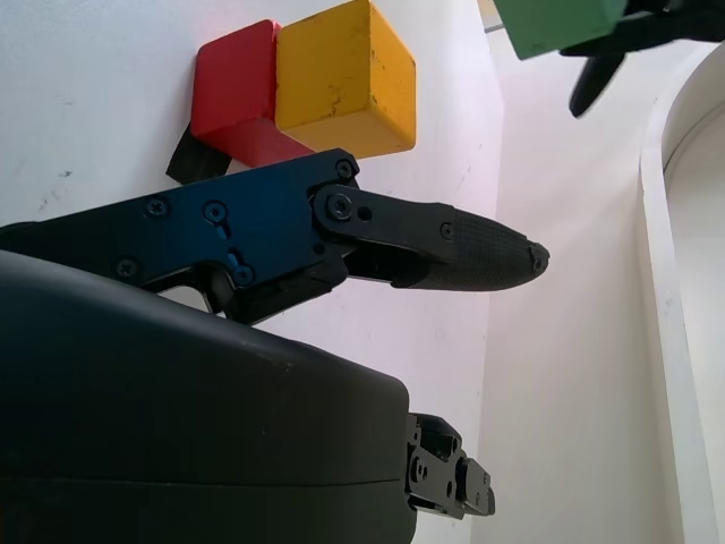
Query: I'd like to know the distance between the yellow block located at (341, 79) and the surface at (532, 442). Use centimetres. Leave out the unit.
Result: 61.4
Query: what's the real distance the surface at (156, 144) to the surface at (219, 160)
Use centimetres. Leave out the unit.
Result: 3.4
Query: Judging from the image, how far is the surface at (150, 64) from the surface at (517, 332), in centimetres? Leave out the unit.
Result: 64.3
